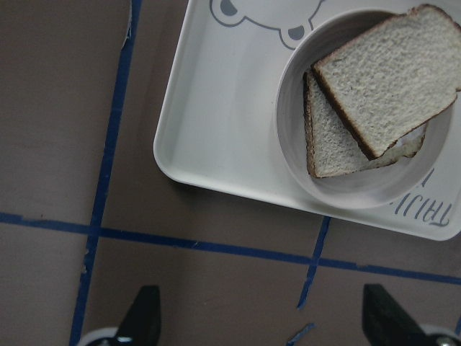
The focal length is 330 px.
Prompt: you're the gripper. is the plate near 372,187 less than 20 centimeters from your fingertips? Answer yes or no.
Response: no

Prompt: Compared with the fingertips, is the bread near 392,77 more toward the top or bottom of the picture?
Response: The bread near 392,77 is nearer the top of the picture than the fingertips.

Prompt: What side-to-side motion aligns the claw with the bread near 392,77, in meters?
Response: It comes to 0.132 meters right.

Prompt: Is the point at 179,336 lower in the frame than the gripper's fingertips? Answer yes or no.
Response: Yes.

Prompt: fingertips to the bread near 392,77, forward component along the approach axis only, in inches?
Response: 6.3 inches forward.

